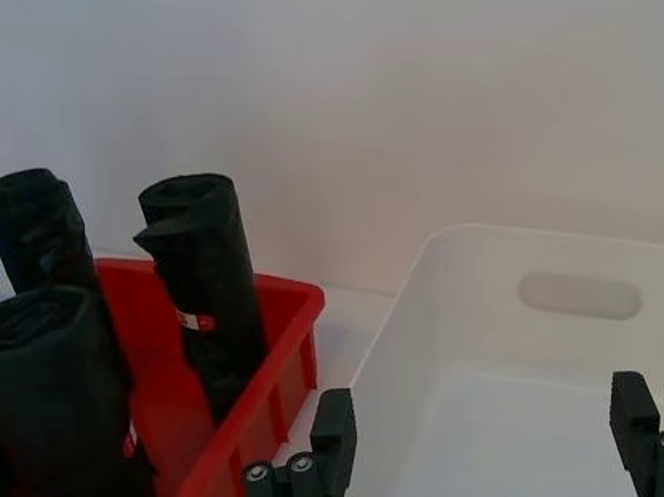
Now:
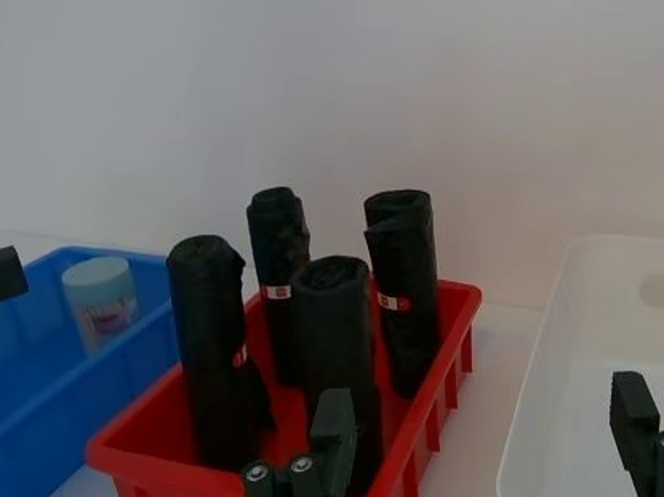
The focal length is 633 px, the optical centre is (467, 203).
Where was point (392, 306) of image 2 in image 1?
[193, 324]
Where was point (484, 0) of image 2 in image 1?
out of view
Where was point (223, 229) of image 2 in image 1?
hidden
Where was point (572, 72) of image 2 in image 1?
[438, 15]
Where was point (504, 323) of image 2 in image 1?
[370, 318]
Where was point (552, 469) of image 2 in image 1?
out of view
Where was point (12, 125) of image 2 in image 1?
out of view
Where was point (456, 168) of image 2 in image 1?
[306, 133]
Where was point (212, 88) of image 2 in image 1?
out of view
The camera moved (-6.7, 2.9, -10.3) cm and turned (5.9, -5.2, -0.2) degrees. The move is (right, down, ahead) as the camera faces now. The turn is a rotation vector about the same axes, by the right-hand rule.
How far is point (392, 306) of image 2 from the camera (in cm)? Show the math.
Match in image 1: (193, 324)
Lens distortion: small
Corrected for the turn = (193, 324) rotated by (-5.9, 5.2, 0.2) degrees = (252, 387)
Parallax in x = 252 - 392 = -140 px
Pixels from centre = 252 - 467 = -215 px
Depth = (focal length * move right - pixels from centre * move ahead) / parallax = (633 * (-6.7) - (-215) * (-10.3)) / (-140) = (-4241.1 - 2214.5) / (-140) = -6455.6 / (-140) = 46.1 cm
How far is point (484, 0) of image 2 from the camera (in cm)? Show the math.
Match in image 1: out of view, so can't triangulate
Estimated depth ≈ 52.1 cm
